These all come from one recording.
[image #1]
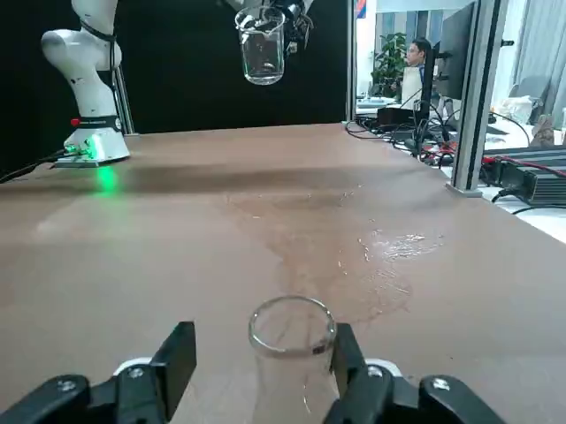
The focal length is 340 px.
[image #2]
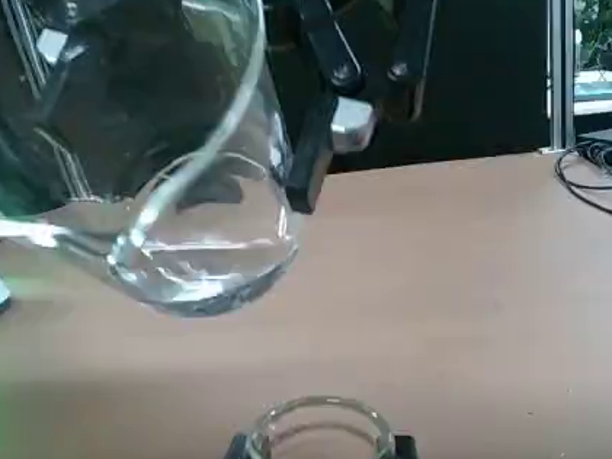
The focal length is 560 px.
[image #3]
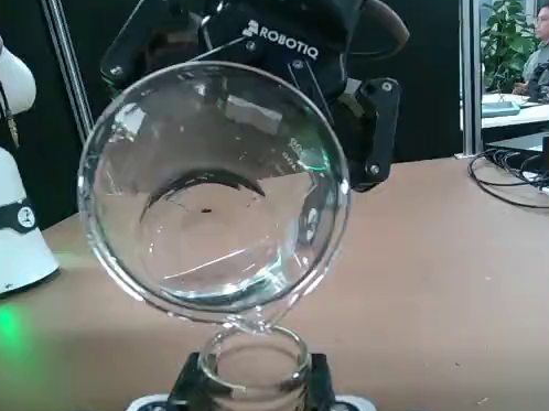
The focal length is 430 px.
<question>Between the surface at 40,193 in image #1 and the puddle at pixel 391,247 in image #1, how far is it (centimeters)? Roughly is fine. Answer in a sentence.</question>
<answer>The real-world distance between the puddle at pixel 391,247 in image #1 and the surface at 40,193 in image #1 is approximately 83 cm.</answer>
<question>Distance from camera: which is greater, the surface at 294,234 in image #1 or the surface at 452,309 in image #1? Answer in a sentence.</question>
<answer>Of the surface at 294,234 in image #1 and the surface at 452,309 in image #1, the one farther from the camera is the surface at 294,234 in image #1.</answer>
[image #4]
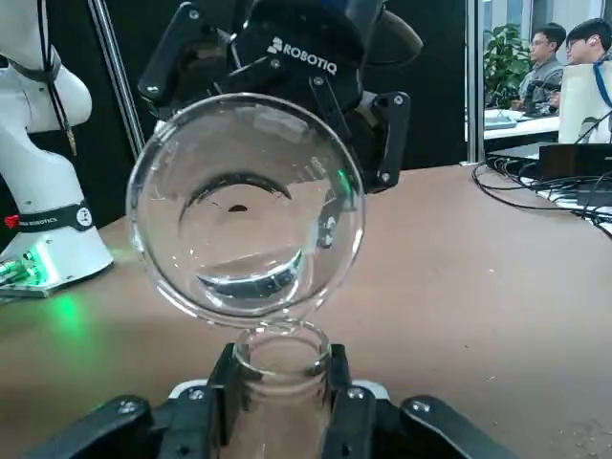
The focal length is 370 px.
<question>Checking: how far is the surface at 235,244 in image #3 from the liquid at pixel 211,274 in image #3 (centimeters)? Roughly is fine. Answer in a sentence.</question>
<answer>The surface at 235,244 in image #3 and the liquid at pixel 211,274 in image #3 are 2 cm apart.</answer>
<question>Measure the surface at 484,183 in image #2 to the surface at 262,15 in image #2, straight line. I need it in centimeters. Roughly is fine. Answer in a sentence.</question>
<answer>A string stretched from the surface at 484,183 in image #2 to the surface at 262,15 in image #2 would measure 91 cm.</answer>
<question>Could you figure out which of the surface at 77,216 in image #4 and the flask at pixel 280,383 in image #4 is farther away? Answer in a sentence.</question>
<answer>When the surface at 77,216 in image #4 and the flask at pixel 280,383 in image #4 are compared by camera distance, the farther is the surface at 77,216 in image #4.</answer>
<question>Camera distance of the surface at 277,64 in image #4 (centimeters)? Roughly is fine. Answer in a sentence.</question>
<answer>The surface at 277,64 in image #4 is at a depth of 23 cm.</answer>
